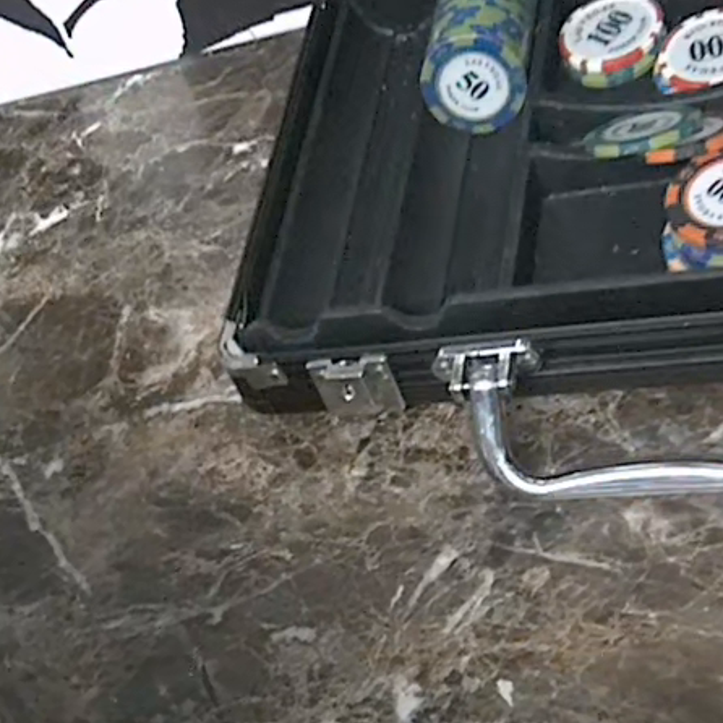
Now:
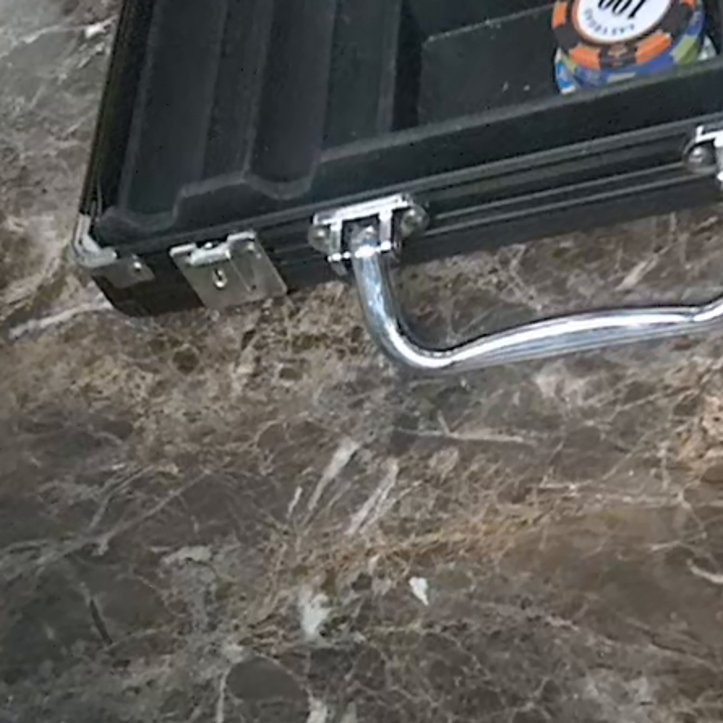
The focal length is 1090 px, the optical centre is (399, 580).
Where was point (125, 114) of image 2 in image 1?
[272, 234]
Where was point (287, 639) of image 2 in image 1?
[381, 722]
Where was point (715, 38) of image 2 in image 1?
out of view
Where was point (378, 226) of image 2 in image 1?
[496, 364]
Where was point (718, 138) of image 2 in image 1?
out of view
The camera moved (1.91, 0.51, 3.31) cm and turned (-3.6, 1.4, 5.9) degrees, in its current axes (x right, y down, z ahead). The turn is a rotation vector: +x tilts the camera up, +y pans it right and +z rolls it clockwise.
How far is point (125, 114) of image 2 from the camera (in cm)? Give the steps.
In image 1: (272, 234)
Lens distortion: small, but non-square pixels can throw off triangulation
Depth: about 34.0 cm
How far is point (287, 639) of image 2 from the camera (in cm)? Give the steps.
In image 1: (381, 722)
Lens distortion: small, but non-square pixels can throw off triangulation
Depth: about 28.3 cm
